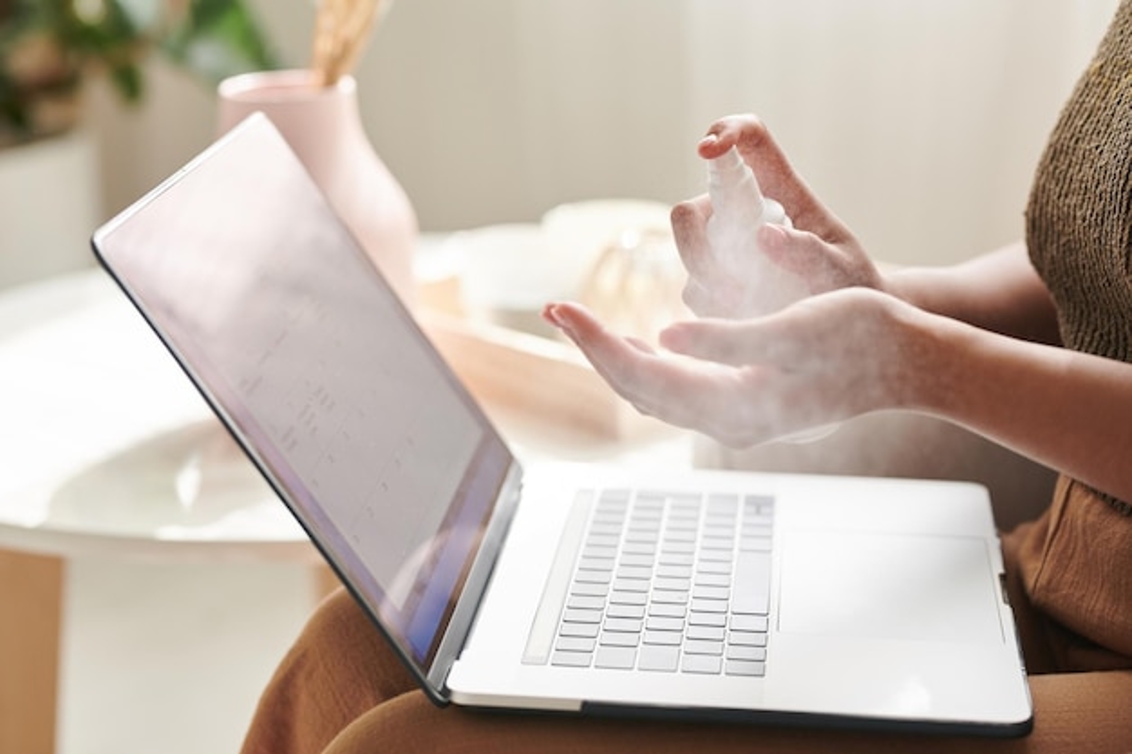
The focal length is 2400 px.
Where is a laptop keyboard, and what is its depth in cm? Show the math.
Location: (669, 584)
Opposite edges: (557, 626), (769, 552)
Size in pixels = sqrt((769 - 557)^2 + (626 - 552)^2) = 225 px
True size ≈ 9.7 cm
Distance from the camera = focal length * true size / size in pixels = 2400 * 9.7 / 225 = 103.5 cm
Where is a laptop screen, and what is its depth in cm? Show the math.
Location: (317, 377)
Opposite edges: (187, 170), (458, 588)
Size in pixels = sqrt((458 - 187)^2 + (588 - 170)^2) = 498 px
True size ≈ 21.5 cm
Distance from the camera = focal length * true size / size in pixels = 2400 * 21.5 / 498 = 103.6 cm
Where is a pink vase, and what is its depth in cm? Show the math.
Location: (333, 160)
Opposite edges: (263, 73), (413, 301)
Size in pixels = sqrt((413 - 263)^2 + (301 - 73)^2) = 273 px
True size ≈ 16.0 cm
Distance from the camera = focal length * true size / size in pixels = 2400 * 16.0 / 273 = 140.7 cm
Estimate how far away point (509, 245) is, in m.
1.592
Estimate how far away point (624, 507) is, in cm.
113.1
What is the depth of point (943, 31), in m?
1.856
